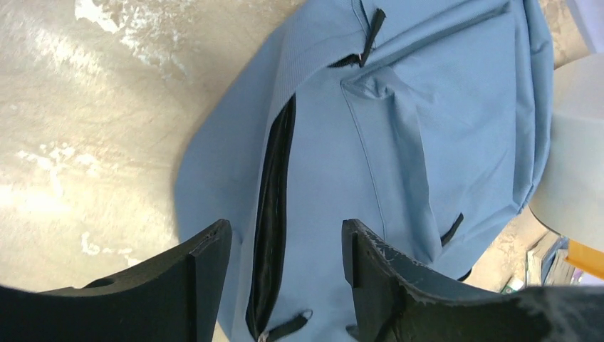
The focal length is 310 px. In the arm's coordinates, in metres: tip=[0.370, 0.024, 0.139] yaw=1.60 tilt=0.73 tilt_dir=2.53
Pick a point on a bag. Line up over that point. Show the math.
Bag: pixel (376, 125)
Spot straight below the gripper: (233, 176)
Gap right in the image ≈ 0.137 m
Gap up in the image ≈ 0.033 m
Image right, in the arm's axes = (cos(yaw), sin(yaw)) = (cos(1.60), sin(1.60)) = (-0.029, 1.000)
Image up, in the arm's axes = (-sin(yaw), cos(yaw)) = (-1.000, -0.029)
Move = gap right × image right + gap up × image up = 0.137 × (-0.029, 1.000) + 0.033 × (-1.000, -0.029) = (-0.037, 0.136) m
New position = tip + move = (0.370, 0.024) + (-0.037, 0.136) = (0.333, 0.160) m
Length of the move = √((-0.037)² + 0.136²) = 0.141 m
Lined up before moving (within 0.02 m)? 0.141 ≥ 0.02, so no
